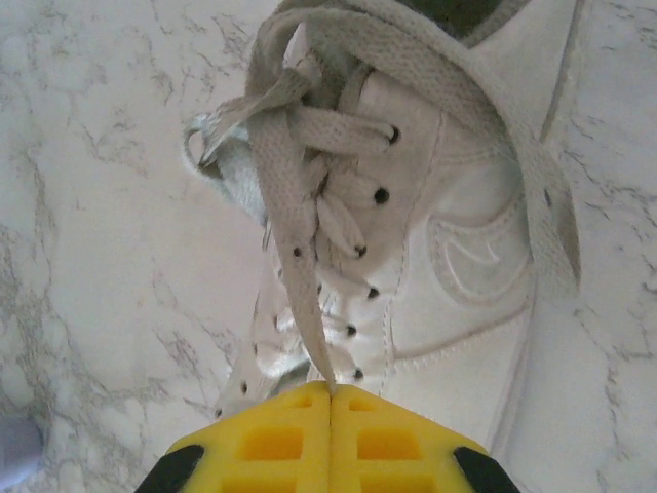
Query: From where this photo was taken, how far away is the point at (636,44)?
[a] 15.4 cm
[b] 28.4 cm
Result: a
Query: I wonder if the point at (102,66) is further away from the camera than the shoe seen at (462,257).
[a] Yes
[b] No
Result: a
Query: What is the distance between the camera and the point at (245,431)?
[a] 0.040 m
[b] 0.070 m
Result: b
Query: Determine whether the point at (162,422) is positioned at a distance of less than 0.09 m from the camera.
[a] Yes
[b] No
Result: b
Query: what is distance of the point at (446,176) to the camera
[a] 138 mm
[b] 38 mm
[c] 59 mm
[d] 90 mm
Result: d
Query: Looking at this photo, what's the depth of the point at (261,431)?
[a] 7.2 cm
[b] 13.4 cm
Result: a
